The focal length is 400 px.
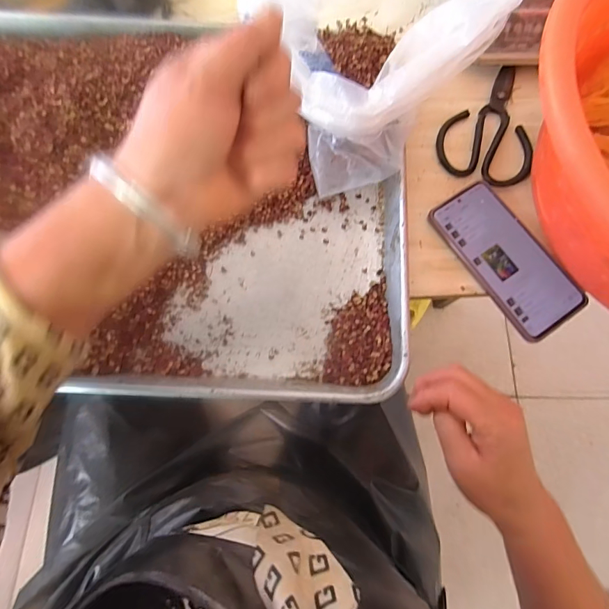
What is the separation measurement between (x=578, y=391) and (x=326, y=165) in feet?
3.486

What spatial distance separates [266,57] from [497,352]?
111.5 centimetres

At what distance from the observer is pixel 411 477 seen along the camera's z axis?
51.9 cm

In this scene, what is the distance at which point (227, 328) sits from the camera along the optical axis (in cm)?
40.4

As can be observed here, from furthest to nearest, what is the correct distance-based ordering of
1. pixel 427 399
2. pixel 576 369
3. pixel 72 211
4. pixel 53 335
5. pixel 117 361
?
pixel 576 369 > pixel 117 361 > pixel 427 399 > pixel 53 335 > pixel 72 211

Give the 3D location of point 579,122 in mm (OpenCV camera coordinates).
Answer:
(189, -125, 247)

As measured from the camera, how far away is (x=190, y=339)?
0.403 meters

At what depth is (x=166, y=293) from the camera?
0.409 m

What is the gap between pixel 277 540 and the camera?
27.1cm

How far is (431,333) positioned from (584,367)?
424 mm

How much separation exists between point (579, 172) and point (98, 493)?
57.1 cm

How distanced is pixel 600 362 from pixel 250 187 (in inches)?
49.59

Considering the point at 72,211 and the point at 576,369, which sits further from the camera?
the point at 576,369

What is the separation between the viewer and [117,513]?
0.489 metres

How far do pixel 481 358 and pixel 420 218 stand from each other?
837 mm

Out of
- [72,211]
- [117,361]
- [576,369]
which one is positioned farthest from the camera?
[576,369]

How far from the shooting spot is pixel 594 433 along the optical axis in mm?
1073

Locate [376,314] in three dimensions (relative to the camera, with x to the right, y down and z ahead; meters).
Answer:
(0.070, 0.007, 0.384)

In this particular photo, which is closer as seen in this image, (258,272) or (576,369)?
(258,272)

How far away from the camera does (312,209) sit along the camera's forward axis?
42.2 cm

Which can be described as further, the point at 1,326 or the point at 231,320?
the point at 231,320

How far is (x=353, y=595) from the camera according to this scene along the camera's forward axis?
245 millimetres

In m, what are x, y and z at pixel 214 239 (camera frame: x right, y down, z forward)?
(-0.093, -0.071, 0.414)
